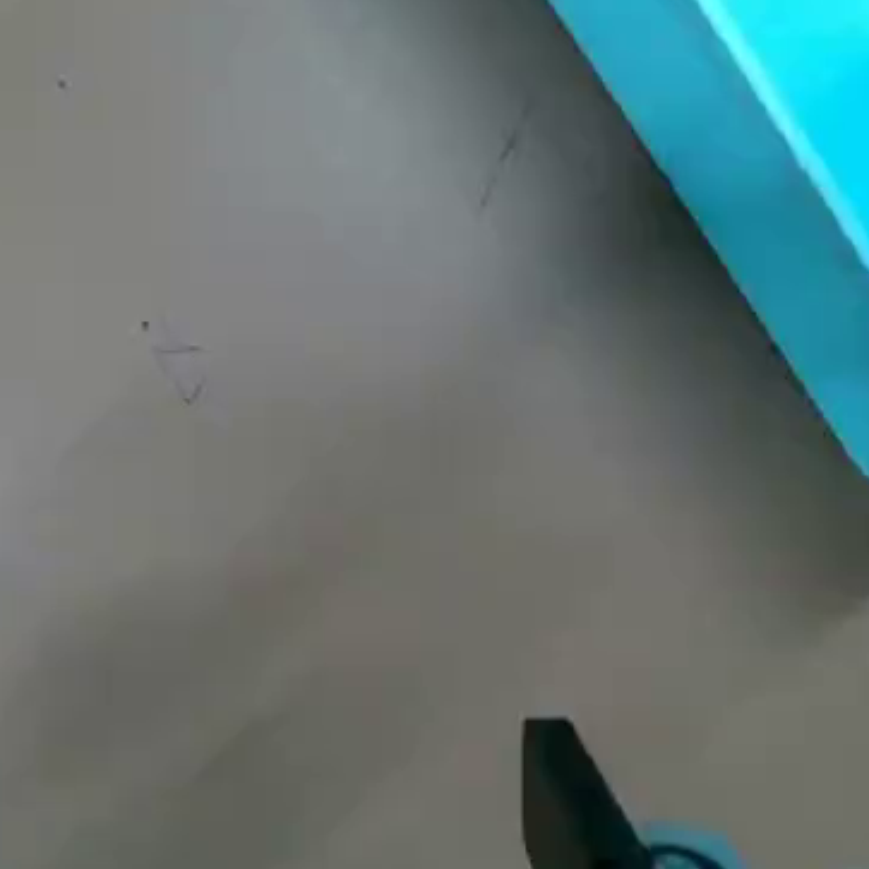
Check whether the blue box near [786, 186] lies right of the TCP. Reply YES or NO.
YES.

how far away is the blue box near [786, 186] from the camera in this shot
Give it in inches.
About 8.6 inches.

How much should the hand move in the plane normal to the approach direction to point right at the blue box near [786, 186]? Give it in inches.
4.8 inches to the right, 3.9 inches up.

